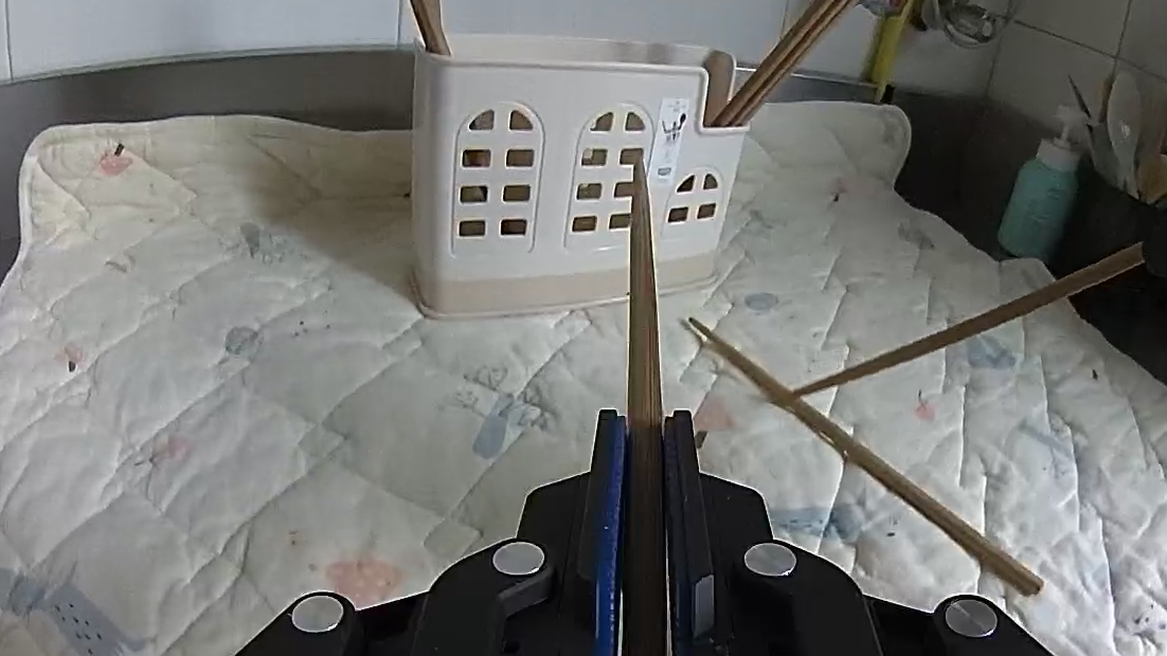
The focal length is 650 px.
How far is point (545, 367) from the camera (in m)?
0.32
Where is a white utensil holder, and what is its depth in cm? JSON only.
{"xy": [533, 132], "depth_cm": 31.5}
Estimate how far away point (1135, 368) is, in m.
0.41
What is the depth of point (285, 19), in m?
0.39
